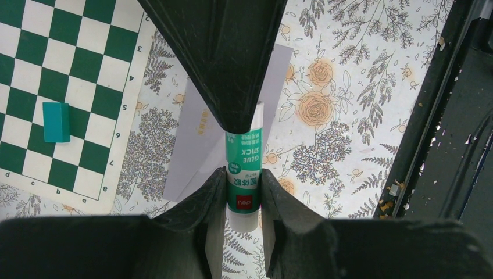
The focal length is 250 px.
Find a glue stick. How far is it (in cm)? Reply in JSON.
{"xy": [243, 145], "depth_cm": 12.1}
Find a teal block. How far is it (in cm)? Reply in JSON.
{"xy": [55, 110], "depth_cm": 30.5}
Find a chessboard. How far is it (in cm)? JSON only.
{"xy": [76, 43], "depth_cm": 30.7}
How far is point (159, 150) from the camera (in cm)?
31.6
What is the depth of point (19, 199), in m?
0.34
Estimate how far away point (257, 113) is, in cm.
11.8
